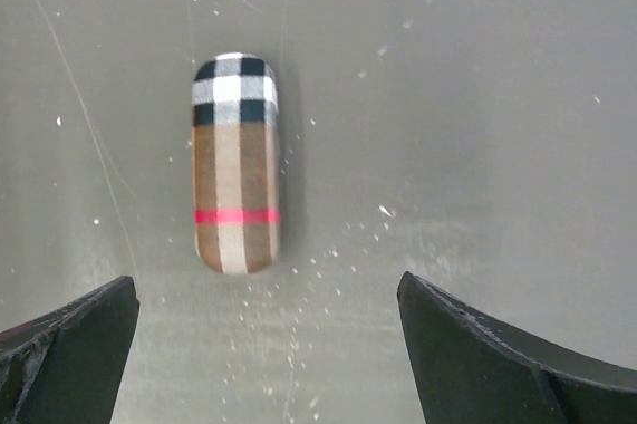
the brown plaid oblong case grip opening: 6 cm.
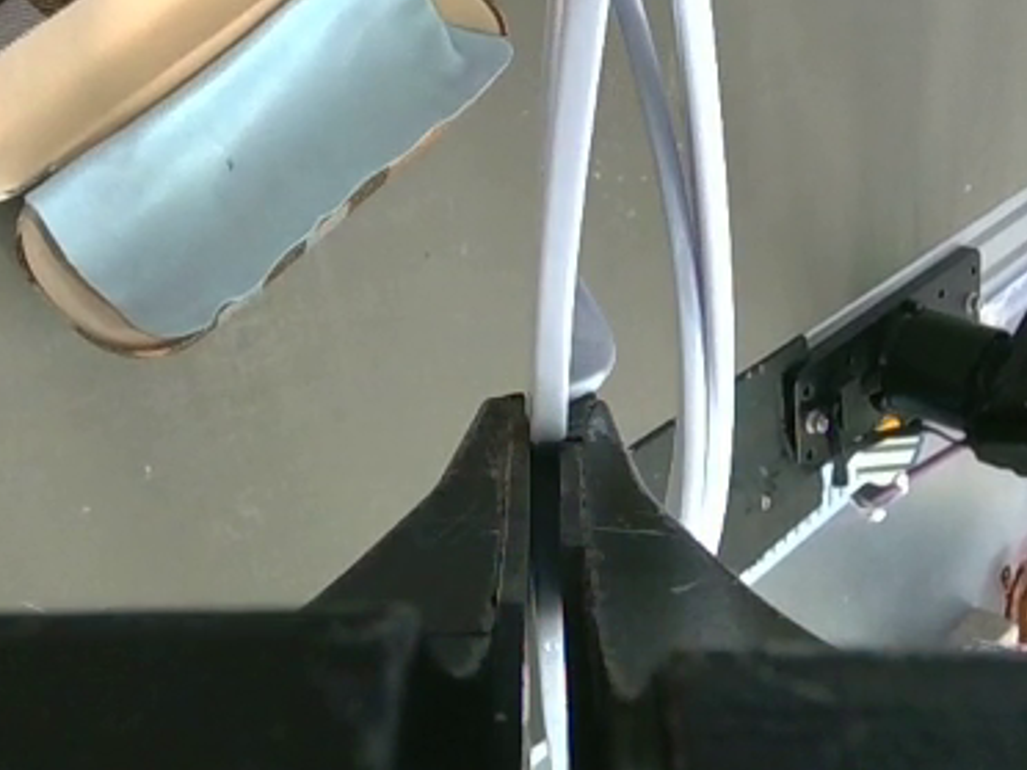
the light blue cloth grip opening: 6 cm.
